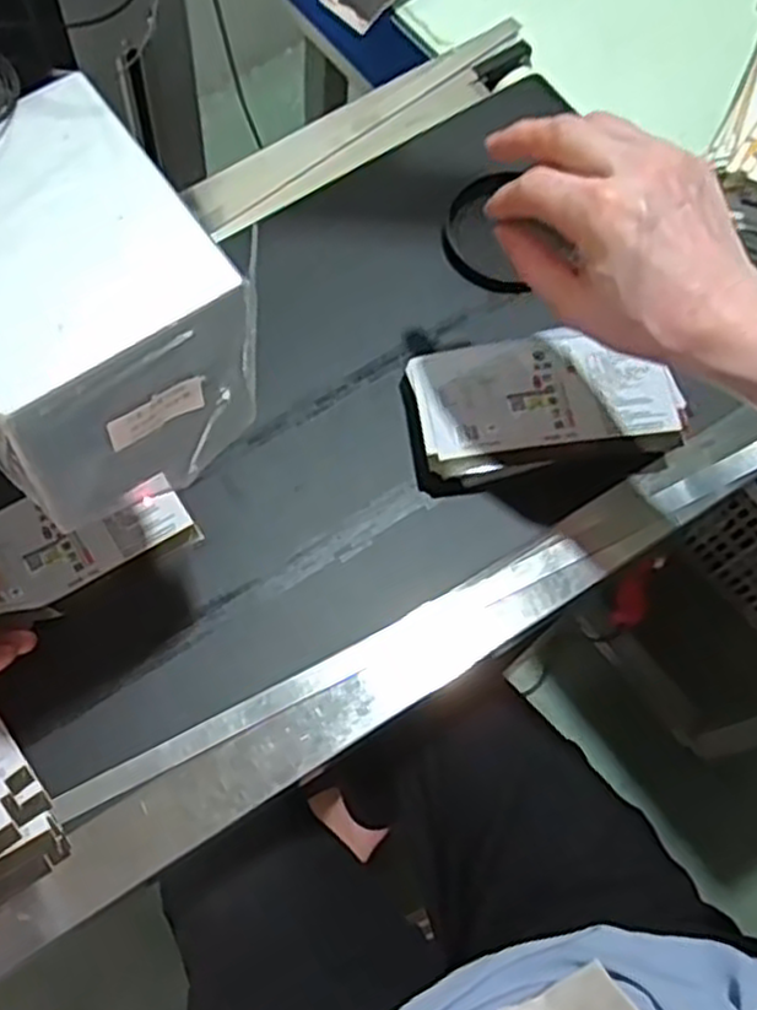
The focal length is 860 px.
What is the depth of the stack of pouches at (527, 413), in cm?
56.1
